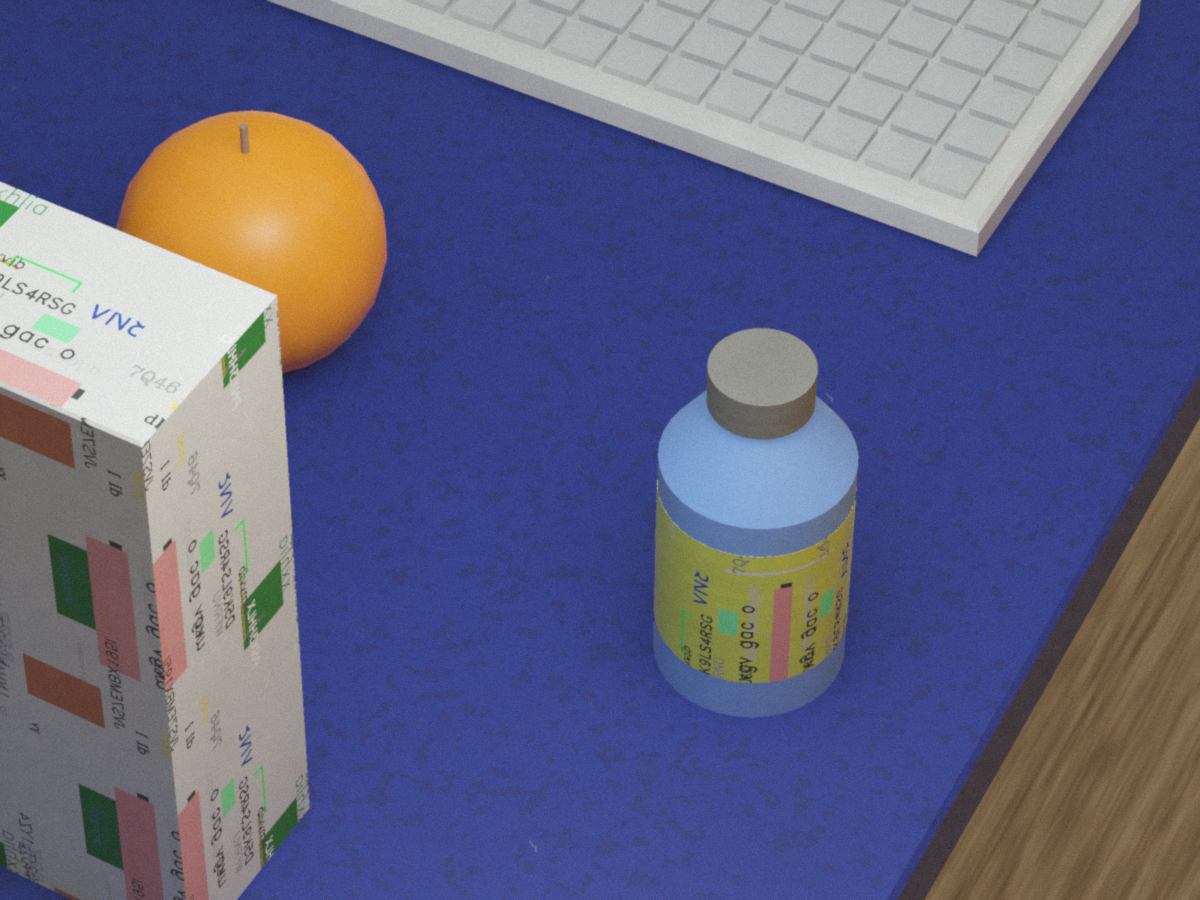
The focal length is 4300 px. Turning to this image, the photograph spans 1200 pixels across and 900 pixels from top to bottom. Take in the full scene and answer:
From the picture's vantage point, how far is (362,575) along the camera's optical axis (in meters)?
1.270

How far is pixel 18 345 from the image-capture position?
1050mm

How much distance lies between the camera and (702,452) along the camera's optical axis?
1178 millimetres

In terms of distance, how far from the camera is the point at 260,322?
106.1 centimetres

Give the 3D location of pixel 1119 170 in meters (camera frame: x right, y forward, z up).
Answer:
(0.168, 1.396, 0.091)

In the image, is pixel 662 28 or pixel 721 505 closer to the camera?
pixel 721 505

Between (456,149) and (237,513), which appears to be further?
(456,149)

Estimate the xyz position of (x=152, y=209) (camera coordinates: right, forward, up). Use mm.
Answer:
(-134, 1284, 72)

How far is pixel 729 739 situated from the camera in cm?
122.7

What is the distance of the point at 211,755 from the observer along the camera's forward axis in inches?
44.58

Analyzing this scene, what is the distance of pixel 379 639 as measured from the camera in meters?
1.252

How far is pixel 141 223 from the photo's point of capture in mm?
1287

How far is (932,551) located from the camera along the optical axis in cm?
127.8

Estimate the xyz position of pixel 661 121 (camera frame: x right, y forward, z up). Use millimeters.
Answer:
(20, 1394, 106)

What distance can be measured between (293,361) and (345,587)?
3.03 inches

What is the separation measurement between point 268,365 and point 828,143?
35.0 cm

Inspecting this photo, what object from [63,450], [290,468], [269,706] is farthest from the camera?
[290,468]

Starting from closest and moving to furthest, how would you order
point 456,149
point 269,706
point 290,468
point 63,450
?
point 63,450
point 269,706
point 290,468
point 456,149

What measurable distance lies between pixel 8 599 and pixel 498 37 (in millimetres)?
380

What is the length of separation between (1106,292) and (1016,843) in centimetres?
70.6

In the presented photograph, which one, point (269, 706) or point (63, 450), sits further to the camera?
point (269, 706)

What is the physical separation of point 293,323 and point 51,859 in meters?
0.194
